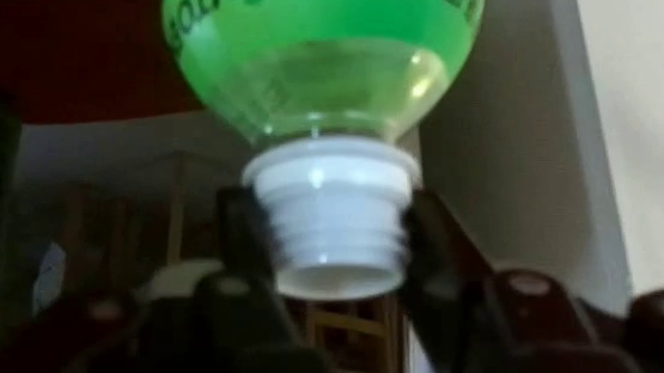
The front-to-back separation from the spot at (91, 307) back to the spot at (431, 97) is 6 cm.
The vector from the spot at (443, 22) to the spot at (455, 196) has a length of 35 cm.
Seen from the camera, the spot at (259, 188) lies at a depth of 16 cm.
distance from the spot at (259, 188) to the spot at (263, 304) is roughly 4 cm
